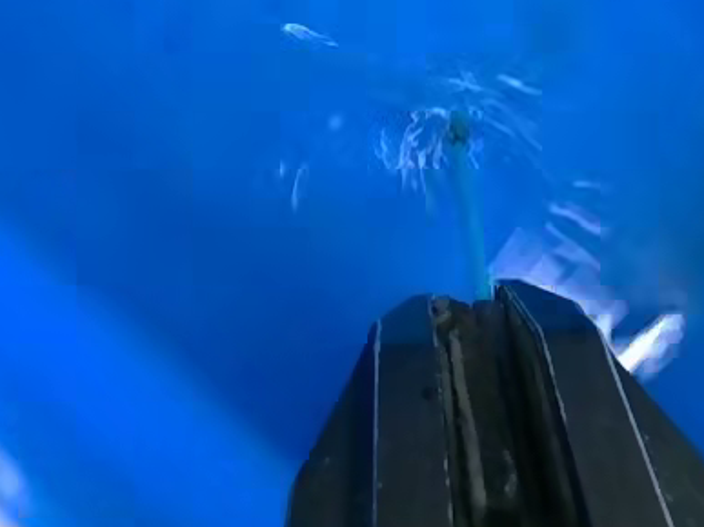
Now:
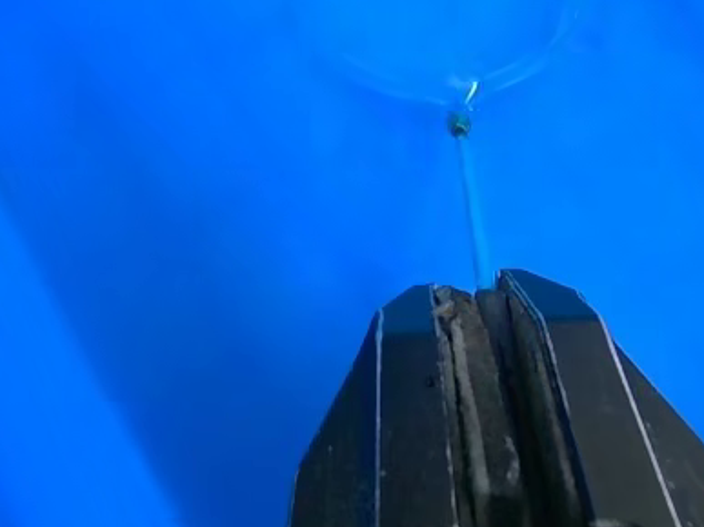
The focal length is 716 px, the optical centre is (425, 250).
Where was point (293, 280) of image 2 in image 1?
[148, 28]
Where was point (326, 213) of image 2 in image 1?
out of view
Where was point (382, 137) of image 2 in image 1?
out of view
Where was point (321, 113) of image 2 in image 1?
out of view
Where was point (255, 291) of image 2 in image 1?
[120, 46]
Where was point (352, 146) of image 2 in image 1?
out of view
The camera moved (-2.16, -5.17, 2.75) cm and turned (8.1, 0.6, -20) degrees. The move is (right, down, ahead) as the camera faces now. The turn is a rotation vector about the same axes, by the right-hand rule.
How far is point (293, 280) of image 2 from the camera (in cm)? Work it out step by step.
Same point in image 1: (148, 28)
Lens distortion: small
Corrected for the turn = (148, 28) rotated by (-8.1, -0.6, 20) degrees = (223, 54)
Parallax in y = 54 - 280 = -226 px
Pixels from centre = 54 - 250 = -196 px
Depth = (focal length * move down - pixels from centre * move ahead) / parallax = (716 * (-5.17) - (-196) * 2.75) / (-226) = (-3701.72 - (-539)) / (-226) = -3162.72 / (-226) = 14.0 cm
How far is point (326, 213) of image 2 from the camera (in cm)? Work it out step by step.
Same point in image 1: out of view, so can't triangulate
Depth: about 14.4 cm
